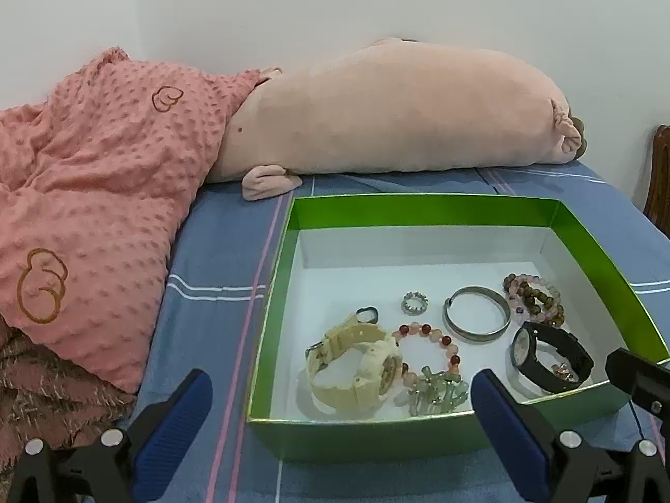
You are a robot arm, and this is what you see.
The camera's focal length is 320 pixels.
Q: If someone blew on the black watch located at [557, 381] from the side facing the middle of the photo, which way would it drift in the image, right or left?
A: right
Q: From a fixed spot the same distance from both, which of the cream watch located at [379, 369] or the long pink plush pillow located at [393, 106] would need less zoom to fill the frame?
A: the long pink plush pillow
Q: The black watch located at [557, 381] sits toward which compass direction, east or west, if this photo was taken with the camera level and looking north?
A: east
